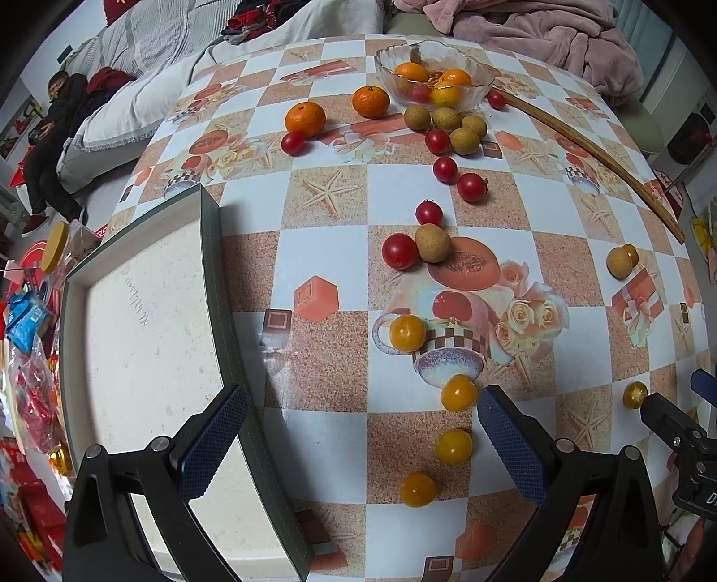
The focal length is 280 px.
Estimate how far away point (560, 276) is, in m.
0.173
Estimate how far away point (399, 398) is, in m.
0.160
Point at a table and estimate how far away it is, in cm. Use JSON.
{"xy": [323, 251], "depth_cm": 19.0}
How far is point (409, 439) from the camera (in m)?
0.152
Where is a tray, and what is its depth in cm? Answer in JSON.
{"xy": [224, 314], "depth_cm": 16.7}
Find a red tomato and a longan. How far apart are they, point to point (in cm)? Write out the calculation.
Red tomato: pixel (400, 251), depth: about 16.6 cm
Longan: pixel (433, 243), depth: about 16.4 cm
Offset across the image: about 2.1 cm
Depth offset = 16.6 - 16.4 = 0.2 cm
Total distance = sqrt(offset across the image^2 + depth offset^2) = sqrt(2.1^2 + 0.2^2) = 2.1 cm
